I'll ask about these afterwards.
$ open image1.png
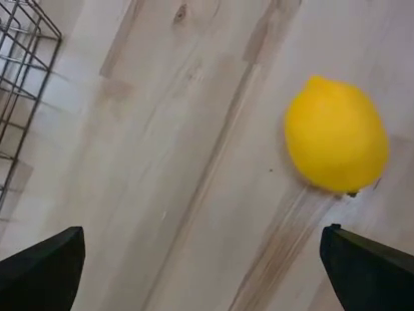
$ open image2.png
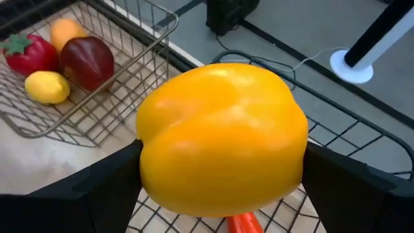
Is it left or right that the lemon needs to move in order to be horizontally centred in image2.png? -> Right.
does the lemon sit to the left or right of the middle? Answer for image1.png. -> Right.
